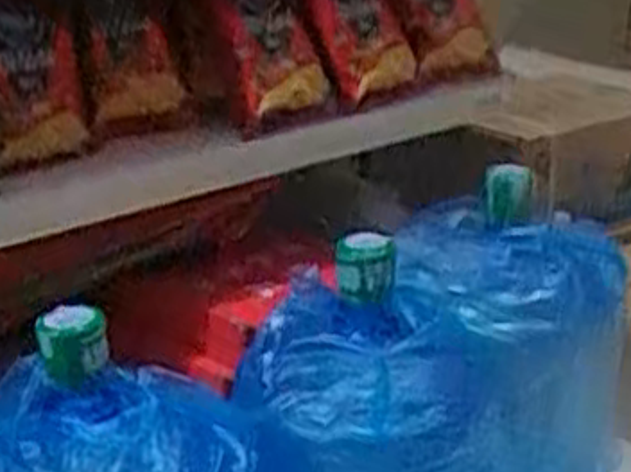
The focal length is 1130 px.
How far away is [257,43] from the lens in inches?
54.99

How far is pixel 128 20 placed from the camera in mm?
1376

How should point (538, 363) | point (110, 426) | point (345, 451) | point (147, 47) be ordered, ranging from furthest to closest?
1. point (147, 47)
2. point (538, 363)
3. point (345, 451)
4. point (110, 426)

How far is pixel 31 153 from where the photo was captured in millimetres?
1331

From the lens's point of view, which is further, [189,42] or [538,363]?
[189,42]

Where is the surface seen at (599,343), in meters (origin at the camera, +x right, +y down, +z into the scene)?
(0.315, 0.120, 1.253)

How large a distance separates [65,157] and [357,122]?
0.352 meters

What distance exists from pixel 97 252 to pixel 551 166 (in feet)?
2.331

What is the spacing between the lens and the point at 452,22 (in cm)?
151.5

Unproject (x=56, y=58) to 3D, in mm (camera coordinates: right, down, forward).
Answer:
(-304, -208, 1336)

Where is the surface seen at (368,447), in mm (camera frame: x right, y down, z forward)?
(48, 193, 1020)

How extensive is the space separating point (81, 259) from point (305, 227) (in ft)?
0.974

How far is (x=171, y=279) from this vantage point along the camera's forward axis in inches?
57.40

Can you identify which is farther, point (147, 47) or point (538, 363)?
point (147, 47)

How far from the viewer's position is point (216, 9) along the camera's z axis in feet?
4.578

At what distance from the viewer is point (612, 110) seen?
206.4cm

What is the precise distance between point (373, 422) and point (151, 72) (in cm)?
57.9

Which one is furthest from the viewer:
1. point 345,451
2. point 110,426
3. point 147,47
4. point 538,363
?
point 147,47

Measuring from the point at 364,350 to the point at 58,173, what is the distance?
1.549 feet

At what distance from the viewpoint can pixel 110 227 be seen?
1444 millimetres

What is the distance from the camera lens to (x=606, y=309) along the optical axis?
1259mm

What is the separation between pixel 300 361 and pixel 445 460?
16.7cm

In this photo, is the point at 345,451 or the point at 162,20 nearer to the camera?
the point at 345,451
